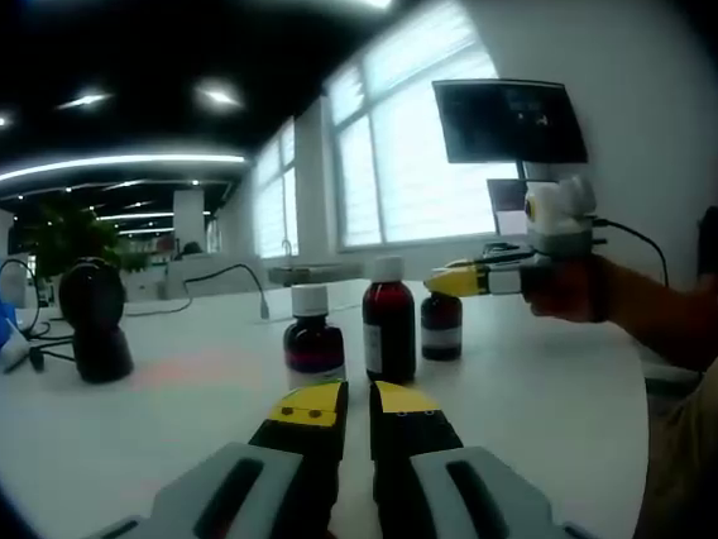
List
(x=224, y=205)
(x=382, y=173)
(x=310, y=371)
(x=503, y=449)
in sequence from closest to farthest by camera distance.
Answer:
1. (x=503, y=449)
2. (x=310, y=371)
3. (x=382, y=173)
4. (x=224, y=205)

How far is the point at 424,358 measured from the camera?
0.281 metres

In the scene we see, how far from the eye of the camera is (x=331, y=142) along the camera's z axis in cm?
231.7

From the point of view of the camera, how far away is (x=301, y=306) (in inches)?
7.74

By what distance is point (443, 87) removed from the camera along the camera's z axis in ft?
2.683

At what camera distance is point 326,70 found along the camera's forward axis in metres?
2.238

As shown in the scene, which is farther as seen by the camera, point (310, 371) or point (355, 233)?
point (355, 233)

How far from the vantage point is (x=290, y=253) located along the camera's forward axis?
3104 millimetres

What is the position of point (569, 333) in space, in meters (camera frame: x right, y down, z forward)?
(0.283, 0.084, 0.269)

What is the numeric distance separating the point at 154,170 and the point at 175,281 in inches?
123.99

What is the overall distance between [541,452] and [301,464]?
0.143 meters

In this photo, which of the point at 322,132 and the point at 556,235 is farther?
the point at 322,132

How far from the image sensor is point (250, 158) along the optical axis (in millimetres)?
3735

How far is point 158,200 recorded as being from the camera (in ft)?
12.361

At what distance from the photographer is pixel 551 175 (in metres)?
0.871

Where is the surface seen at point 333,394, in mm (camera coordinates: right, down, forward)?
(-11, 52, 104)

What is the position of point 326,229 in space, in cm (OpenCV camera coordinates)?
(-29.3, -36.4, 241.5)

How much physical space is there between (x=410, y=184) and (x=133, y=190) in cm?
435.8

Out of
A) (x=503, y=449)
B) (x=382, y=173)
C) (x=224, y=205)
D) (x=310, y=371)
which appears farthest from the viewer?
(x=224, y=205)

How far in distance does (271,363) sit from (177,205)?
16.301 ft

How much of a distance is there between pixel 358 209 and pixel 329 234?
1.344ft

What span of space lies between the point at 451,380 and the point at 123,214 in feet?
17.791

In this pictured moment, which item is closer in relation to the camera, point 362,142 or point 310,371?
point 310,371
